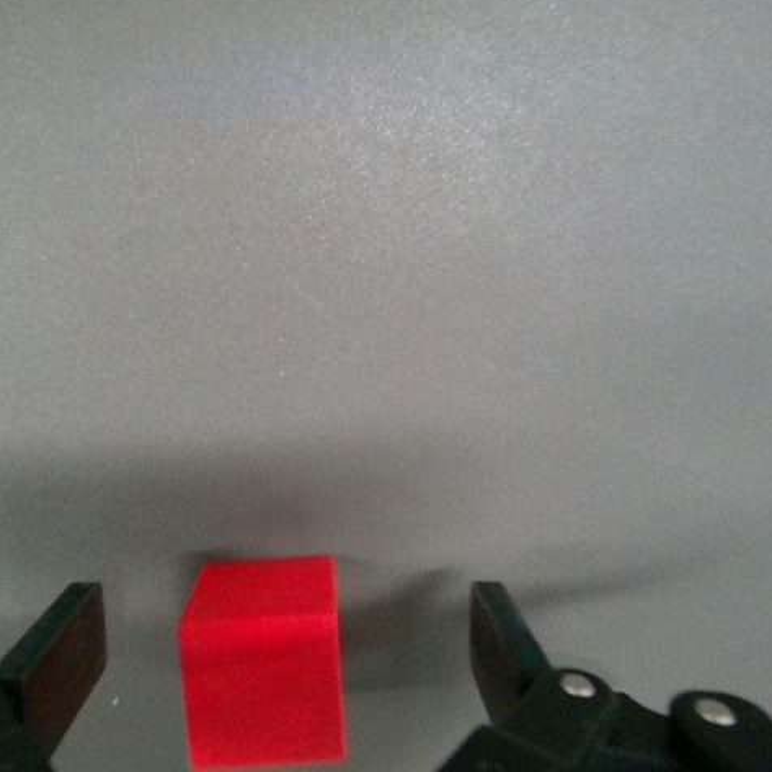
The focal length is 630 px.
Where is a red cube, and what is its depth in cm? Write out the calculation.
Position in the image: (258, 642)
Opposite edges: (181, 666), (338, 657)
Size in pixels = sqrt((338 - 181)^2 + (666 - 657)^2) = 157 px
Real size ≈ 3.2 cm
Distance = focal length * real size / size in pixels = 630 * 3.2 / 157 = 12.8 cm
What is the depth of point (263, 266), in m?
0.16
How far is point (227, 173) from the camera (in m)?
0.16
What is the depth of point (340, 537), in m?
0.17
